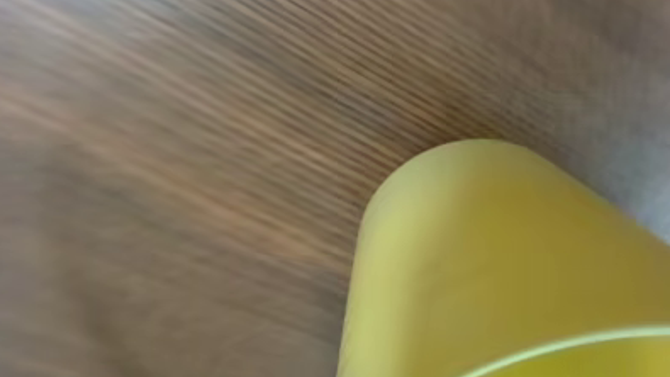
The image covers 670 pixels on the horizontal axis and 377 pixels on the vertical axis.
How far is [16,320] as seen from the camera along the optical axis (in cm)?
17.9

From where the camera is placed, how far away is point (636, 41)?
157 mm

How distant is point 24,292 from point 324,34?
12.5cm

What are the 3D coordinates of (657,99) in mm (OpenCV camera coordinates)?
(95, -26, 163)

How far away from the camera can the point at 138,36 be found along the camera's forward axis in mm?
150

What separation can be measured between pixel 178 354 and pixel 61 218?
0.195 ft

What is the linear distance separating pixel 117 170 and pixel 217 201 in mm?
30

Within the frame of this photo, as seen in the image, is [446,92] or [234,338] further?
[234,338]

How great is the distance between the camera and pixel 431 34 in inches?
6.06

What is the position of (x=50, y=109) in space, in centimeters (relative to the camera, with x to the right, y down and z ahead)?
(-8.0, -2.2, 15.6)

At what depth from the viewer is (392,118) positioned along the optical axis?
0.162 metres

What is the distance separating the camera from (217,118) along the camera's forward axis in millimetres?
159

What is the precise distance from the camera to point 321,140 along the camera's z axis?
16.3cm

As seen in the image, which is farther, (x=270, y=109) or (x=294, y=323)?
(x=294, y=323)

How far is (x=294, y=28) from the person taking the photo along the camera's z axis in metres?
0.152

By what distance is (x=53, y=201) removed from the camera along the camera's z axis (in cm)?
16.5

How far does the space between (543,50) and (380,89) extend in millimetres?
47

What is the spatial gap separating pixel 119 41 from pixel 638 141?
0.502ft

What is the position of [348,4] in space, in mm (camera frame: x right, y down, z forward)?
(4, -48, 150)

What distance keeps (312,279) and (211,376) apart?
2.10 inches
